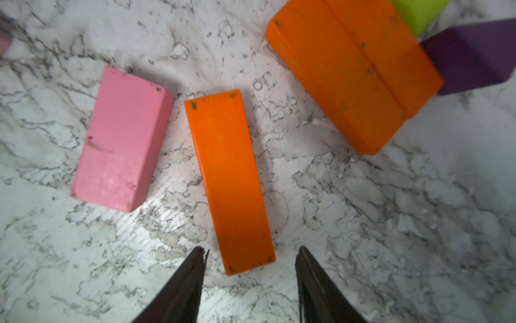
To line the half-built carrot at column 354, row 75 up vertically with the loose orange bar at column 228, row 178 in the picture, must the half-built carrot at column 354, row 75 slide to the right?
no
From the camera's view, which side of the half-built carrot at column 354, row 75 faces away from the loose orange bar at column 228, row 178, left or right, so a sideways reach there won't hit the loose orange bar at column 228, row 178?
right
